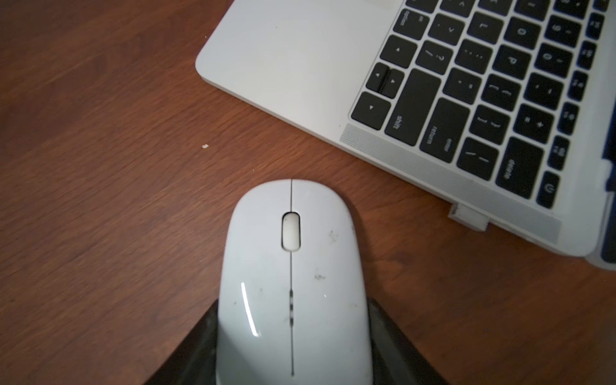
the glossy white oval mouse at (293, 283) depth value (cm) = 8.2
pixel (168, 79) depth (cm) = 13.5
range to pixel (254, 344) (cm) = 7.4
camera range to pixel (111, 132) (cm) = 13.0
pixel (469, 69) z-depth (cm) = 11.6
